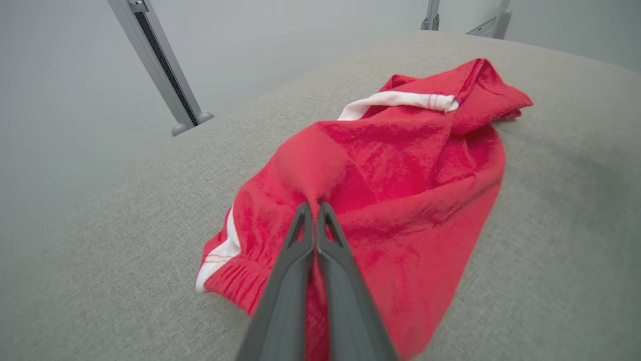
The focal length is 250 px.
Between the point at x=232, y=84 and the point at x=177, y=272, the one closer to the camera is the point at x=177, y=272.
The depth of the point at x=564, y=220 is seven inches.
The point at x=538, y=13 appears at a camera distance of thirty-two inches.
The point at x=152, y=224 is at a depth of eight inches.
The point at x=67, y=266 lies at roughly seven inches from the camera.
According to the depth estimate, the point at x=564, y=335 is five inches from the camera.
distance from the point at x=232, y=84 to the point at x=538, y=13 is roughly forty-two inches
